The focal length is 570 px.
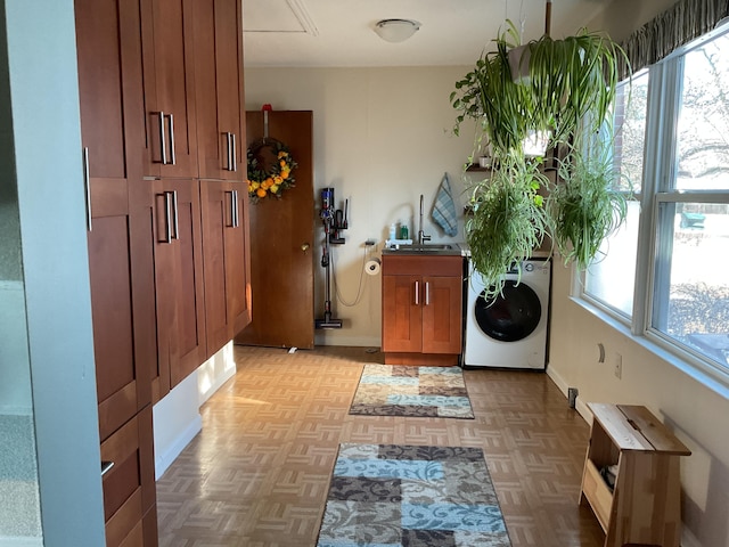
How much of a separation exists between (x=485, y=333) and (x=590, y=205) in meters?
2.20

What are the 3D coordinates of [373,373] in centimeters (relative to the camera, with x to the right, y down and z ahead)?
(7, 76, 438)

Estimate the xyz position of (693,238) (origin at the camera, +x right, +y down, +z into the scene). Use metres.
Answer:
(1.35, -0.14, 2.35)

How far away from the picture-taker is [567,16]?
3.43 metres

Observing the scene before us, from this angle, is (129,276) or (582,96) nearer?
(129,276)

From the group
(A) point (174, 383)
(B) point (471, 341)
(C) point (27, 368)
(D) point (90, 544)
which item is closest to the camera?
(C) point (27, 368)

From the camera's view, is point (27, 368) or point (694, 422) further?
point (694, 422)

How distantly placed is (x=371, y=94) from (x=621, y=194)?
9.42ft

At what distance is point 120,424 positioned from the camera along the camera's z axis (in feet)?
4.28

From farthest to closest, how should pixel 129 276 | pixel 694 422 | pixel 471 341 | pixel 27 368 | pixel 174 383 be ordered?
1. pixel 471 341
2. pixel 694 422
3. pixel 174 383
4. pixel 129 276
5. pixel 27 368

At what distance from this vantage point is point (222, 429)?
3.31 metres

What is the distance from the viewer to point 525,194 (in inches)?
96.7

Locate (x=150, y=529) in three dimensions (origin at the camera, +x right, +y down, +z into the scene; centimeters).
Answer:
(-56, 68, 151)

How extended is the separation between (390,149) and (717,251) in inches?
122

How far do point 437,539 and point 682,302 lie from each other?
1.43 metres

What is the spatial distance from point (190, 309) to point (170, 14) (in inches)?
35.4

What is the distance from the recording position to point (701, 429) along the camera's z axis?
208 cm

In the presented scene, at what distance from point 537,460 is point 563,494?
0.32 meters

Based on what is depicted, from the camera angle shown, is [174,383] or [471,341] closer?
[174,383]

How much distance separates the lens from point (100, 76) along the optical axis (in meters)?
1.24

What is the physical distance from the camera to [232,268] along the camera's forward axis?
7.63 feet

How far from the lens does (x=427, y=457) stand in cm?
296

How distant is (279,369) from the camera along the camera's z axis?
4422mm
